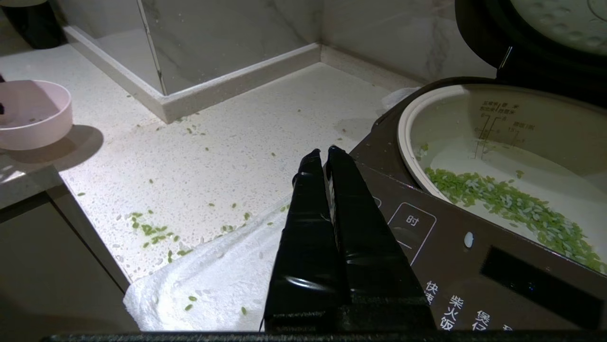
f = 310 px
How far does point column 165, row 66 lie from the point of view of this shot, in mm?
492 mm

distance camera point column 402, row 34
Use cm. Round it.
60 cm

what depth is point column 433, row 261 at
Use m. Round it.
0.14 m

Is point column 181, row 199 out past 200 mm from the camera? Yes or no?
Yes

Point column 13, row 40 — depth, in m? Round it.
0.74 m

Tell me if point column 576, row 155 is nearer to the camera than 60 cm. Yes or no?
Yes

